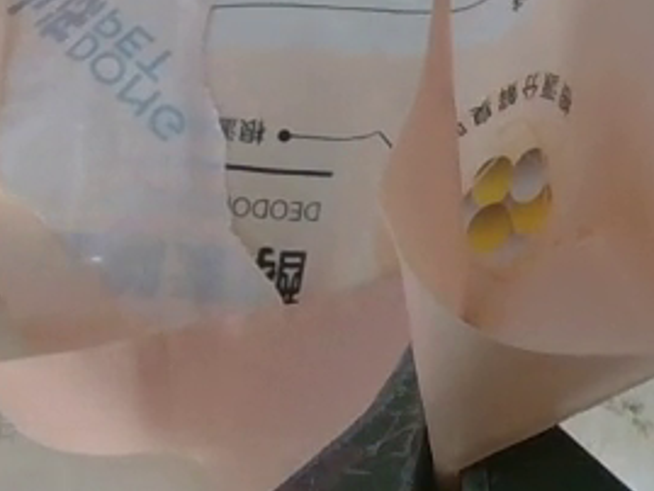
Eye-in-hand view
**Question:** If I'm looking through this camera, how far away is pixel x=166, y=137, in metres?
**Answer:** 0.203 m.

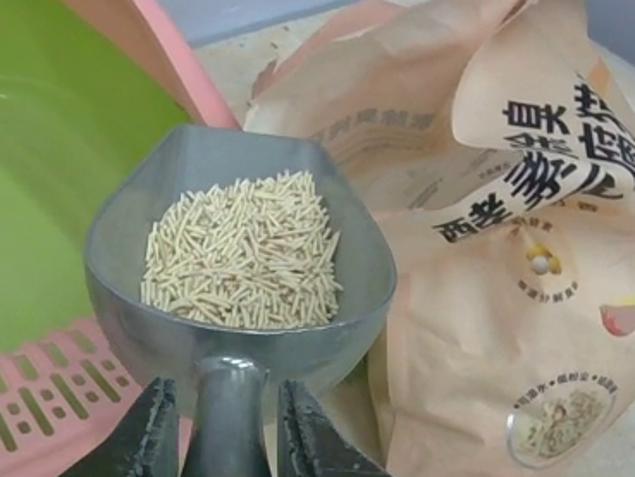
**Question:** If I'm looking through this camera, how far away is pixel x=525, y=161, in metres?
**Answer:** 0.288 m.

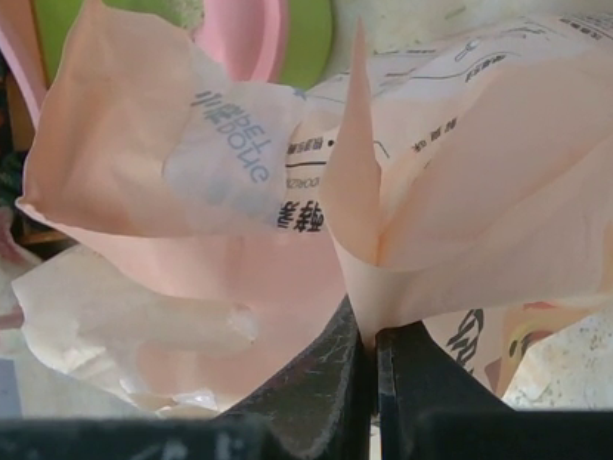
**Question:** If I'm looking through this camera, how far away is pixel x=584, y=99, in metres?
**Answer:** 0.191 m.

